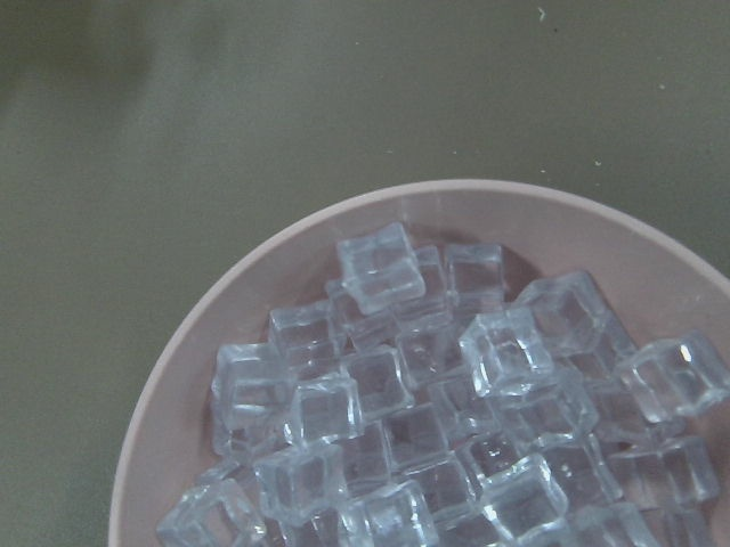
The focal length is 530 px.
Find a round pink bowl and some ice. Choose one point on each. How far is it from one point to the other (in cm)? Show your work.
Round pink bowl: at (659, 287), depth ≈ 15.7 cm
Ice: at (379, 262), depth ≈ 17.5 cm
Difference in the image plane ≈ 8.3 cm
Depth difference = 17.5 − 15.7 = 1.8 cm
Distance = √(difference in the image plane² + depth difference²) = √(8.3² + 1.8²) = 8.5 cm
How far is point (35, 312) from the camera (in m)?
0.28
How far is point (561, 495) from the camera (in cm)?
16.9
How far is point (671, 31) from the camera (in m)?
0.26
